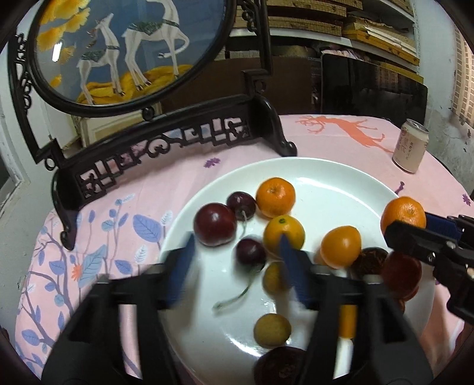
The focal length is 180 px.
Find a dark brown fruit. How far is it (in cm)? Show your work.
Position in the image: (214, 226)
Edges: (193, 230), (236, 218)
Size in pixels = √((236 − 193)² + (230 − 218)²) = 45 px
Real size ≈ 3.8 cm
Distance = focal length × real size / size in pixels = 180 × 3.8 / 45 = 15.2 cm
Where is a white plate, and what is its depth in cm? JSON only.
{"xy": [329, 189], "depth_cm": 20.2}
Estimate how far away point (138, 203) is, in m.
0.222
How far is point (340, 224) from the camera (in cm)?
16.9
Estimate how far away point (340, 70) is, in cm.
68.3
